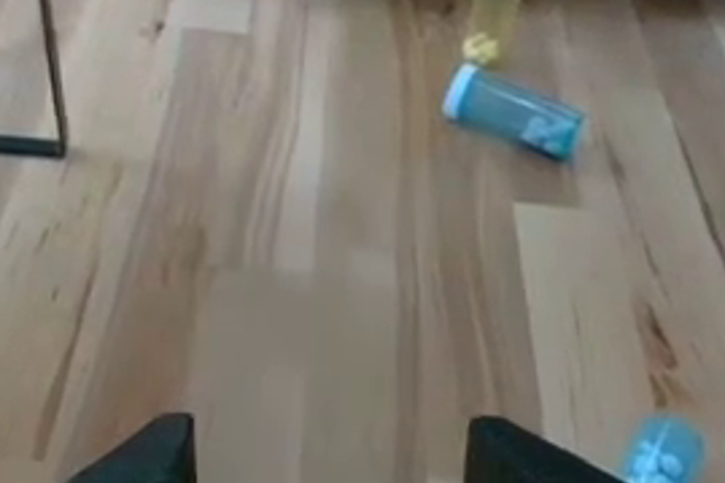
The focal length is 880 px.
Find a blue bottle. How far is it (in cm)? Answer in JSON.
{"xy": [667, 457], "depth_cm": 29.5}
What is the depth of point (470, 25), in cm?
45.9
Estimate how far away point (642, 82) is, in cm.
45.9
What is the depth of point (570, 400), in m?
0.328
